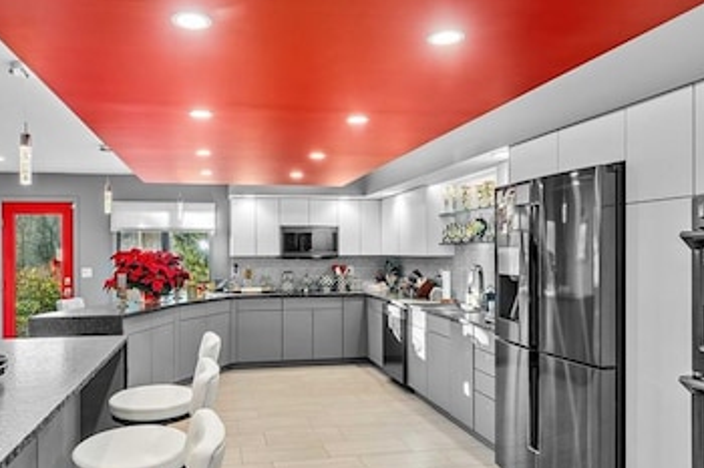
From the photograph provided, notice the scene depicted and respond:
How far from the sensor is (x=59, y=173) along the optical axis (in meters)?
7.44

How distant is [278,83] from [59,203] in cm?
609

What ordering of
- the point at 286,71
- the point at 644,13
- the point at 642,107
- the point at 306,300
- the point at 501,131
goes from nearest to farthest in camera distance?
the point at 644,13 < the point at 286,71 < the point at 642,107 < the point at 501,131 < the point at 306,300

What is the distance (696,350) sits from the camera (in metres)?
2.55

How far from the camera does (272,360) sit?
7.14 m

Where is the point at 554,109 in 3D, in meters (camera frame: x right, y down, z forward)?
(1.17, -0.73, 3.51)

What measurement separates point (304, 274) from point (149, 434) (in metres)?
5.73

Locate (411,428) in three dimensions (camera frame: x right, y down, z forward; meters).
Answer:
(0.47, 1.62, 4.78)

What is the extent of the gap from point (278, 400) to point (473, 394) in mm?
2010

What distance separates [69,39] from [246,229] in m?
5.62

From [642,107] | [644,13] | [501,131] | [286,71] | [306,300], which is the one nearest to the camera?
[644,13]

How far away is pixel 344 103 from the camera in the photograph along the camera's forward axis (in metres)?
3.04

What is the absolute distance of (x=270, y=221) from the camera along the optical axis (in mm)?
7627

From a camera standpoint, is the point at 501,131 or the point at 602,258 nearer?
the point at 602,258

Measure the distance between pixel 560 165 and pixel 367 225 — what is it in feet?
14.7

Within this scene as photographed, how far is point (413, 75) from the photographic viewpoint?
258 centimetres

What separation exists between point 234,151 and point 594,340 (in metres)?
2.89

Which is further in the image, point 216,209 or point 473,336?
point 216,209

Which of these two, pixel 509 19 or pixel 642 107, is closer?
pixel 509 19

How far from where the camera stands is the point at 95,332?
13.2ft

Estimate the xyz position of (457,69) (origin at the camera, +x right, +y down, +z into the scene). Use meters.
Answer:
(0.43, -0.70, 2.50)

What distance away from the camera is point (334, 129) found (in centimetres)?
370

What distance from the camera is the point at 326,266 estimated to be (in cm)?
810
